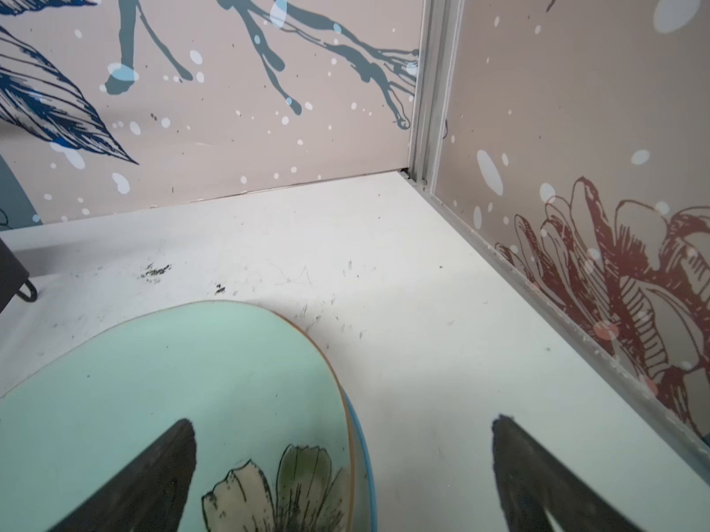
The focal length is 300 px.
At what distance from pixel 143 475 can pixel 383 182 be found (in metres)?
0.42

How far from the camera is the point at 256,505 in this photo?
0.14 metres

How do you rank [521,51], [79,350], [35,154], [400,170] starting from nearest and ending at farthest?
[79,350], [521,51], [35,154], [400,170]

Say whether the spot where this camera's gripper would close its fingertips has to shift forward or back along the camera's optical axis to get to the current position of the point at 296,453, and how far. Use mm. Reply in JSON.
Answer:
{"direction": "forward", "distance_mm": 60}

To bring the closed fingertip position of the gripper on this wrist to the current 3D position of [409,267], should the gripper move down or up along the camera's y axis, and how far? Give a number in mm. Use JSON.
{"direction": "up", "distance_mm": 47}

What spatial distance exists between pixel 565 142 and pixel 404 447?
0.28m

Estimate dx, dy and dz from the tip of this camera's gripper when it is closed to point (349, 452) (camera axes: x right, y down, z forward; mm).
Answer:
(2, 34, 49)

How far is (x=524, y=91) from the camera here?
30.9cm

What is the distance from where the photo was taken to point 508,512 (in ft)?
0.28

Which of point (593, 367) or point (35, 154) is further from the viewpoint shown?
point (35, 154)

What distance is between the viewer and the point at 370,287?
0.943ft

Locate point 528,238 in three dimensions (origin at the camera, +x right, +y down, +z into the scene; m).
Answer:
(0.195, -0.030, 0.344)

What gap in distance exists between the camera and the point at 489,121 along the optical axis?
366 mm

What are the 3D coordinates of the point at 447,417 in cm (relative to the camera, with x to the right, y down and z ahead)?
(6.0, 9.2, 19.8)

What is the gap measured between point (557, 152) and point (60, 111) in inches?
22.00

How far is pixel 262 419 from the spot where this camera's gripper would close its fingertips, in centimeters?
9.8

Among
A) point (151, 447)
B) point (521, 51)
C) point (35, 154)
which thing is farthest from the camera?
point (35, 154)

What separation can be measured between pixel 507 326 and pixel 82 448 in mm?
297

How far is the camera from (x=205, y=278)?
0.29 m

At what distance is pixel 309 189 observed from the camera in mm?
439

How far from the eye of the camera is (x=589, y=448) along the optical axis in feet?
0.61

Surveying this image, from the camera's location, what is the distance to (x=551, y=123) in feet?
0.94

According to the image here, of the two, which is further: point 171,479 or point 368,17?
point 368,17

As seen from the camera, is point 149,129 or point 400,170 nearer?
point 149,129

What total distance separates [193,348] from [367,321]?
0.13 metres

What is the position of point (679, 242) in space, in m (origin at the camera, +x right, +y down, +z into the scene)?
(0.227, -0.016, 0.217)

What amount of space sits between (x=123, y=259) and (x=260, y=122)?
245mm
